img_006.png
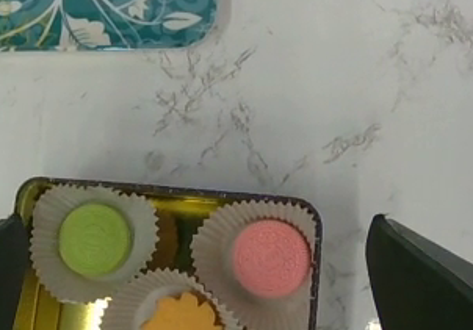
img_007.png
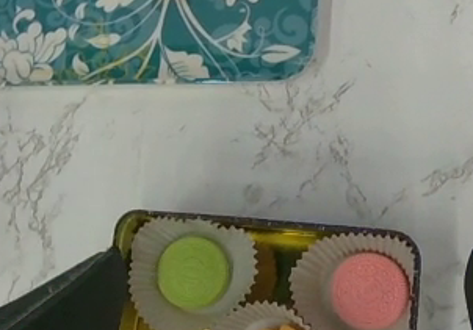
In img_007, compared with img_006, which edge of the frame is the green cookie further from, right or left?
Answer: left
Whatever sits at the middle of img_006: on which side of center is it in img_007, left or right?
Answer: right
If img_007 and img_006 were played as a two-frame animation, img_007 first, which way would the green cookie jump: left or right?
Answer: left
